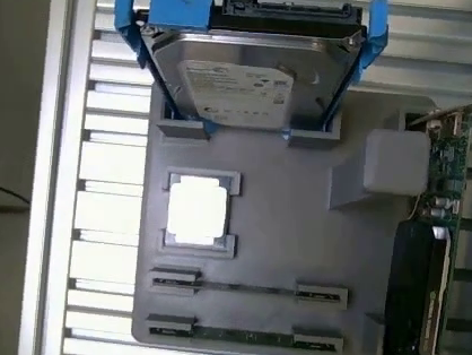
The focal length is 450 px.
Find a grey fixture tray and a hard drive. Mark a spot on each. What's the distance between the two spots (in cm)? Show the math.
Grey fixture tray: pixel (298, 236), depth: about 34.0 cm
Hard drive: pixel (253, 80), depth: about 23.9 cm
Gap in the image plane: about 9.2 cm
Depth gap = 34.0 - 23.9 = 10.1 cm
Distance = sqrt(gap in the image plane^2 + depth gap^2) = sqrt(9.2^2 + 10.1^2) = 13.7 cm
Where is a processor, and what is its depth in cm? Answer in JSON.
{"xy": [200, 210], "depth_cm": 33.0}
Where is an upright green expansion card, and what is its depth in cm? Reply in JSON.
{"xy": [431, 261], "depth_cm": 26.4}
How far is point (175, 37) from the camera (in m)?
0.200
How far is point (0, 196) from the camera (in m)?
1.200
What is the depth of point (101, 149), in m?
0.354
